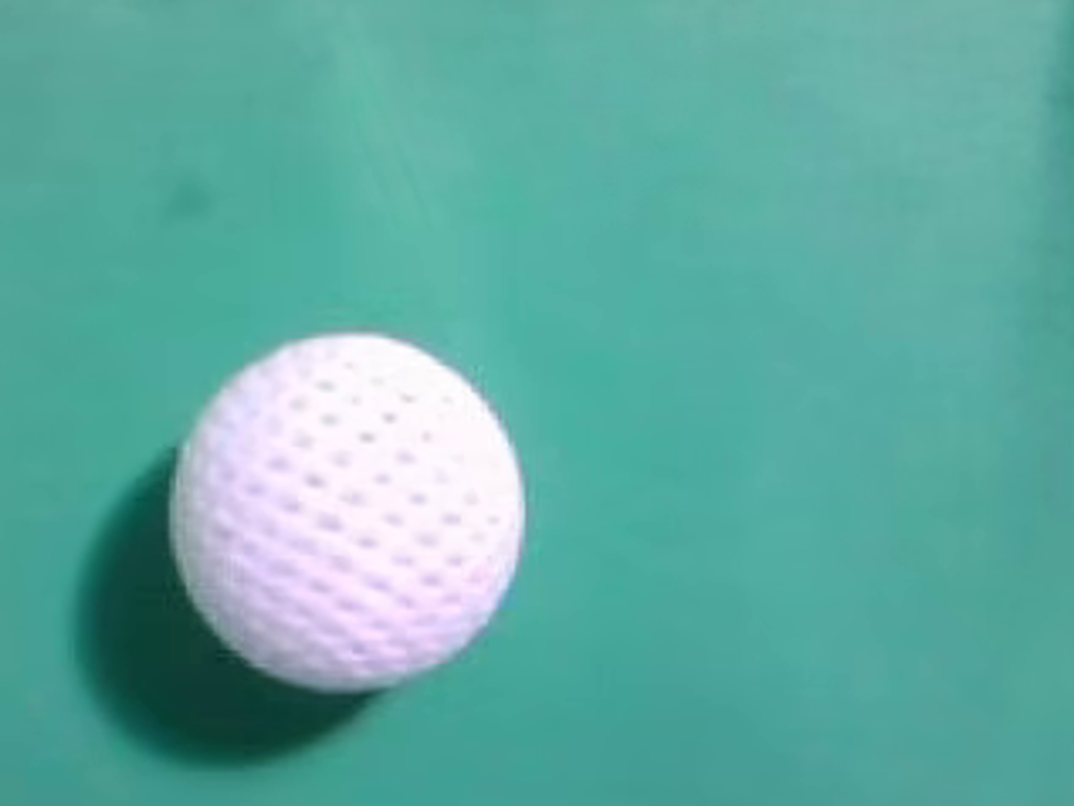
the ball_width: 38 millimetres.
the ball z-depth: 171 millimetres.
